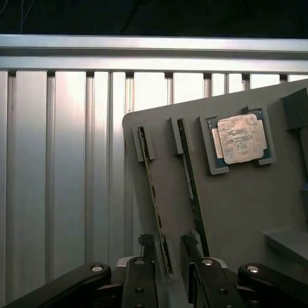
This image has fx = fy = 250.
1. how wide would u say the square silver processor near (240, 138) is
I need it in metres. Digits only.
0.043
2. Let me check the distance from the ram near (154, 192) to the square silver processor near (240, 138). I need it in metres. Digits only.
0.096
